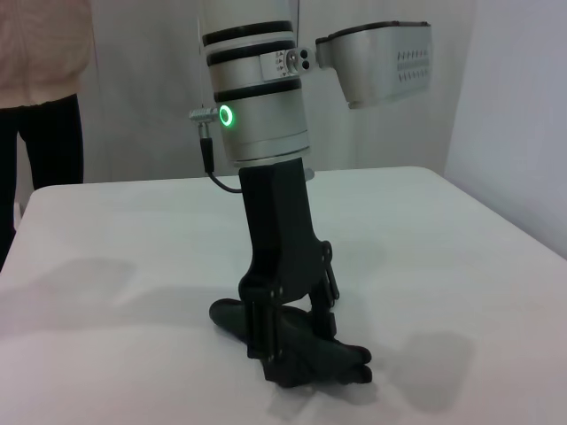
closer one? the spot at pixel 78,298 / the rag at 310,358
the rag at 310,358
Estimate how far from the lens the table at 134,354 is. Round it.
17 inches
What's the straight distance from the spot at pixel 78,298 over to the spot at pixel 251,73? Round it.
11 inches
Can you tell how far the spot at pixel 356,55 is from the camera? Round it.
12 inches
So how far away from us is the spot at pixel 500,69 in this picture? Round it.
30 inches
